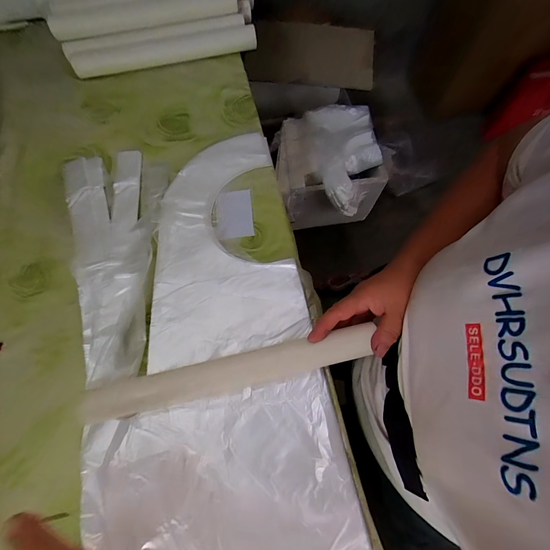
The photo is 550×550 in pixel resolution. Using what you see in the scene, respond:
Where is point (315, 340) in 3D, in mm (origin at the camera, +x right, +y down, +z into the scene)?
(48, 78, 336)

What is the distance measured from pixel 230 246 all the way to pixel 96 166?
28.6cm

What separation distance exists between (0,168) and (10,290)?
0.779ft

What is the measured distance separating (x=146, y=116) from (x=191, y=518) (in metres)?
0.64

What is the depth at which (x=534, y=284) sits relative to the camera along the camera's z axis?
0.20m

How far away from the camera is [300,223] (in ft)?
3.63

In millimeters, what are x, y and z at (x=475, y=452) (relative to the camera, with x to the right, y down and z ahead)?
(146, 129, 205)

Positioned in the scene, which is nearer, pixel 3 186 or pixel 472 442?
pixel 472 442

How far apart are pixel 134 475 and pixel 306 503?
0.664 ft

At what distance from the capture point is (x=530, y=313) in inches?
7.81

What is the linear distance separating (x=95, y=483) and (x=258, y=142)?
1.738 feet

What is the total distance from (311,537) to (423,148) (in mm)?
1502

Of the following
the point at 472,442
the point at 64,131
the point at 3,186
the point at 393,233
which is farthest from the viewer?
the point at 393,233

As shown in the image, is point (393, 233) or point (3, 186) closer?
point (3, 186)

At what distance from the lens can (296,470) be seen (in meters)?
0.33

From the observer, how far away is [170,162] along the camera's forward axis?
50.2 centimetres

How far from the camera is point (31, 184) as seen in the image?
1.608 ft

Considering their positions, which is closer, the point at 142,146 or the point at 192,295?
the point at 192,295

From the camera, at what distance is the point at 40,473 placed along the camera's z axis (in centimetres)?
34.2

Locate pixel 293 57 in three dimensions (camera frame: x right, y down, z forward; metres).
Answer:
(0.071, -0.856, 1.107)

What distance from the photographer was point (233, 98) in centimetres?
55.6

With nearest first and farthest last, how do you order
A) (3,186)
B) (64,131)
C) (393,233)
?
(3,186) < (64,131) < (393,233)

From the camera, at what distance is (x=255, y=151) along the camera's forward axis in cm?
48.6
